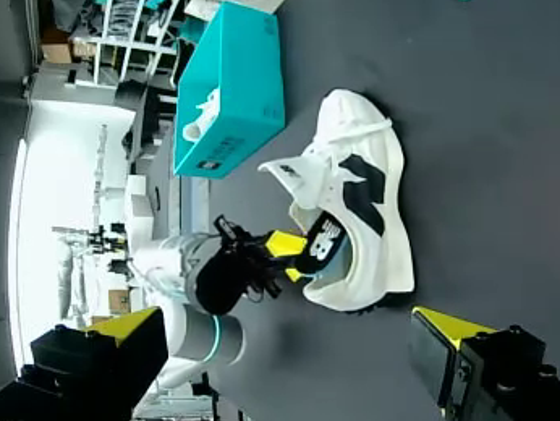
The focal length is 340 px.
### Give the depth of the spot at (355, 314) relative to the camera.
46.0 cm

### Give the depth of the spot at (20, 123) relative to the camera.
395.4 cm

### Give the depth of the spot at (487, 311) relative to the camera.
28.6 cm

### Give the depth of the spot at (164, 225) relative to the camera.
172.4 cm

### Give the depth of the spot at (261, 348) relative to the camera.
71.3 cm

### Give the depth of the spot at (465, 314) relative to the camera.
30.9 cm

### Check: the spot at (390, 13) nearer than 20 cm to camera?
no

